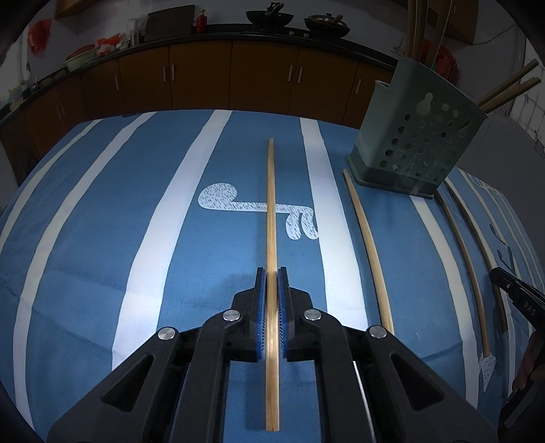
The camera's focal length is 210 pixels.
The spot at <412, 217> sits 19 cm from the camera.
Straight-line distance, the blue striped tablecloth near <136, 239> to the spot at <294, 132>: 23 cm.
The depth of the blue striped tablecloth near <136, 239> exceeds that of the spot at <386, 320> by 2 cm.
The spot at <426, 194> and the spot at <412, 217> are 7 cm apart.
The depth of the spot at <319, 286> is 13 cm.
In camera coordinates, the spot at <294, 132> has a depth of 26 cm.
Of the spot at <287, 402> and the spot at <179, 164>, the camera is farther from the spot at <179, 164>.
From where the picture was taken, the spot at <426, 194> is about 22 cm away.
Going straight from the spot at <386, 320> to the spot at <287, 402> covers 8 cm.
